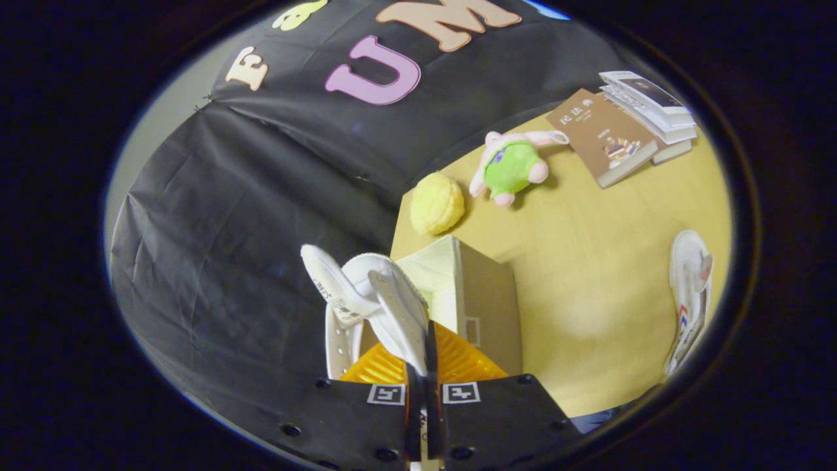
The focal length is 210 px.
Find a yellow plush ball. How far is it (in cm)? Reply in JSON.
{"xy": [437, 208], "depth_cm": 49.2}
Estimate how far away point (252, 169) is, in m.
0.657
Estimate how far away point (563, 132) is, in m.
0.343
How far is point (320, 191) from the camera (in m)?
0.812
